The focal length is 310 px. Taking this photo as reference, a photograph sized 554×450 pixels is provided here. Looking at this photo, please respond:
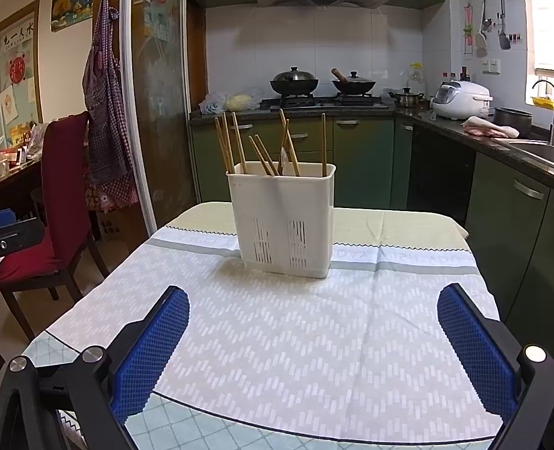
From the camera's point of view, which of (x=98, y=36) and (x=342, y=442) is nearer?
(x=342, y=442)

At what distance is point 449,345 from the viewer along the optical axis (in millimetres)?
293

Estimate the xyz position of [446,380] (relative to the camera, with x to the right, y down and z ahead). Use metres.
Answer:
(0.170, 0.167, 0.253)

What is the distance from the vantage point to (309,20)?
1914 mm

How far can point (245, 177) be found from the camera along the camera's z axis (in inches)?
15.53

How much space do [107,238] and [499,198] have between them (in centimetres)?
238.2

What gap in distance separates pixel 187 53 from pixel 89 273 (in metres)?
1.526

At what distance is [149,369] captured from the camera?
0.080 m

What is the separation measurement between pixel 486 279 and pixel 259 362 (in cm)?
100.7

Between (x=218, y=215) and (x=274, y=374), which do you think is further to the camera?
(x=218, y=215)

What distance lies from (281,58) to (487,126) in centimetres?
161.7

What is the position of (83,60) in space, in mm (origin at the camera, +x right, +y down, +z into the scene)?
(-1773, -1392, 2019)

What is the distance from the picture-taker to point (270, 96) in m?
2.158

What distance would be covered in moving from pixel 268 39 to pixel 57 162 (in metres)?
1.737

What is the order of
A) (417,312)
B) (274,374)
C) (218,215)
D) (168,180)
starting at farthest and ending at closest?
(168,180) > (218,215) > (417,312) > (274,374)

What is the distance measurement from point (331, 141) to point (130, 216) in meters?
1.237

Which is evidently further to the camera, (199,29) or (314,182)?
(199,29)

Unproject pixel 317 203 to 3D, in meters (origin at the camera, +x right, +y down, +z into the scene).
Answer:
(0.051, -0.027, 0.382)

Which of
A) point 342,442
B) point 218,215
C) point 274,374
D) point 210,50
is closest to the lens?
point 342,442

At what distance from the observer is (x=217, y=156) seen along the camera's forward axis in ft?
6.091

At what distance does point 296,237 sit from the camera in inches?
16.41

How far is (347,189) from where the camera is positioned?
6.411 ft

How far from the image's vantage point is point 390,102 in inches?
76.93
